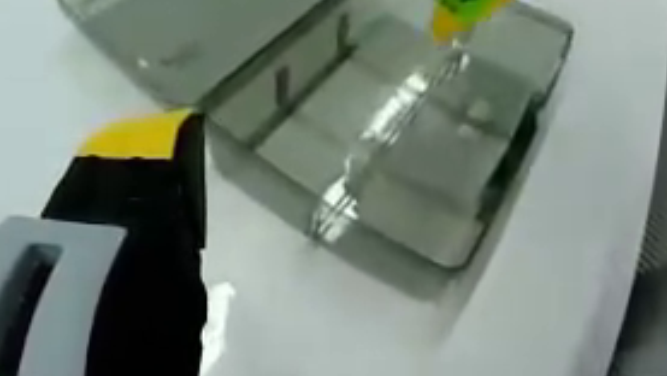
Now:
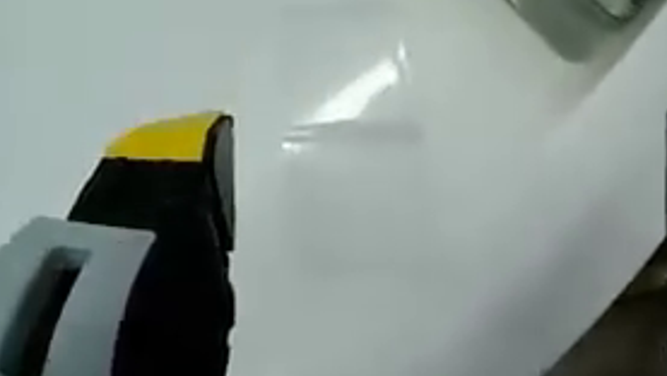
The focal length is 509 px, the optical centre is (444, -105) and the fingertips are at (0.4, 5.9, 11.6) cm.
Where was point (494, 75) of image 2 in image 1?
[348, 334]
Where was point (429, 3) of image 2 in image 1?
[263, 273]
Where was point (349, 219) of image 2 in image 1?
out of view
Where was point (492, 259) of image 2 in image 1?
out of view
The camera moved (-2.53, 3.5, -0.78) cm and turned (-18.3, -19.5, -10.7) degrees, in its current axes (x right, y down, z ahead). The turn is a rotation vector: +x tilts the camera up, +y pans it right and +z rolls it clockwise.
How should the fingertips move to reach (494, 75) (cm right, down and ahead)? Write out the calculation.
Match in image 1: (348, 334)
Lens distortion: too large to triangulate
Depth ≈ 19.6 cm
Right of the camera ≈ 2.1 cm
Down from the camera ≈ 7.3 cm
Offset = (right, down, depth) - fingertips = (2.1, 7.3, 19.6) - (0.4, 5.9, 11.6) = (1.7, 1.4, 8.0) cm
Between the fingers? no
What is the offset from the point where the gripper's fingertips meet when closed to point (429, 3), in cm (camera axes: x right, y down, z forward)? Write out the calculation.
Match in image 1: (263, 273)
Lens distortion: too large to triangulate
Depth ≈ 21.2 cm
Right of the camera = (x - centre x) × depth / focal length = (429 - 444) × 21.2 / 509 = -0.6 cm
Down from the camera = (y - centre y) × depth / focal length = (3 - (-105)) × 21.2 / 509 = 4.5 cm
Offset = (right, down, depth) - fingertips = (-0.6, 4.5, 21.2) - (0.4, 5.9, 11.6) = (-1.0, -1.4, 9.6) cm
Between the fingers? no
